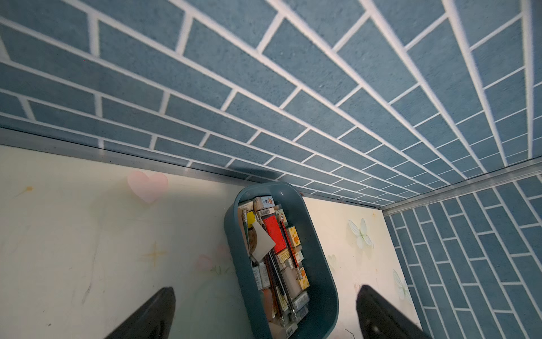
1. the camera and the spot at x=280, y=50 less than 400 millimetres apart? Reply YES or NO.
YES
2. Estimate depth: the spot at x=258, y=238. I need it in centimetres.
30.2 centimetres or so.
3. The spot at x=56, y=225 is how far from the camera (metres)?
Around 0.218 metres.
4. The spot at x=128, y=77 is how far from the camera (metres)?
Somewhere near 0.180 metres.
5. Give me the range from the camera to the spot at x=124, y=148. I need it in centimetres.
About 27.1 centimetres.
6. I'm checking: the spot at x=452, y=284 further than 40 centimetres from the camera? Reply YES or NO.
YES
